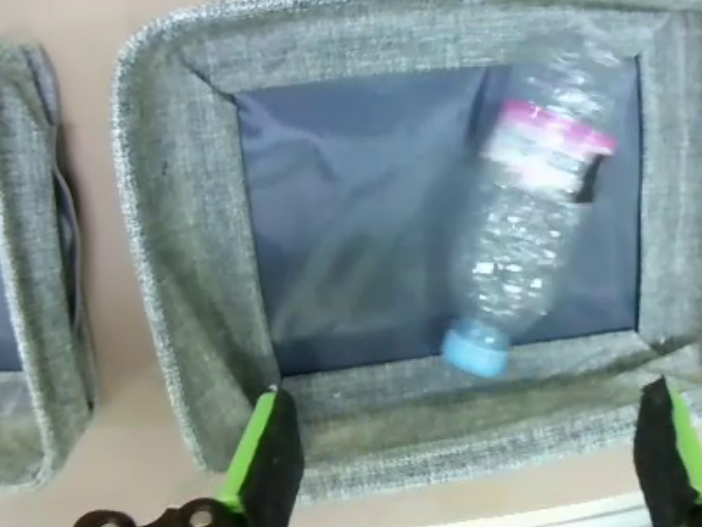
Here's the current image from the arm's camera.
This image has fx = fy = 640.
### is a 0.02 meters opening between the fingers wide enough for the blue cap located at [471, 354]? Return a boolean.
False

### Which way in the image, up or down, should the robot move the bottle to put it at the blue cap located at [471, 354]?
down

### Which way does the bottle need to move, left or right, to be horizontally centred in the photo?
left

